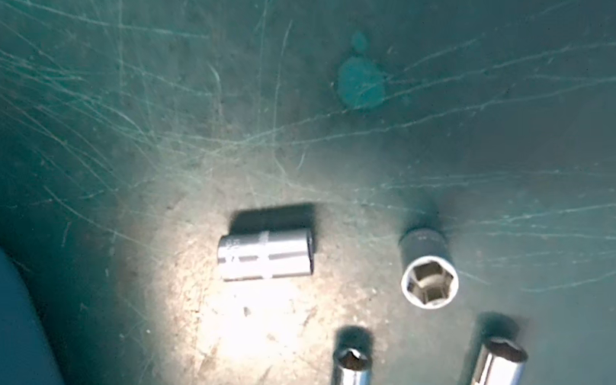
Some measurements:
Measured from the camera, the spot at pixel (43, 266) is 6.2 in away.
Seen from the camera, the spot at pixel (561, 312) lies at a depth of 5.9 in.
distance from the spot at pixel (43, 266) to the spot at pixel (471, 173) is roughly 5.2 in
Relative to the camera, the spot at pixel (457, 341) sits at a depth of 6.1 in.
The segment joining the spot at pixel (457, 341) and the spot at pixel (126, 327) has a length of 4.1 in.
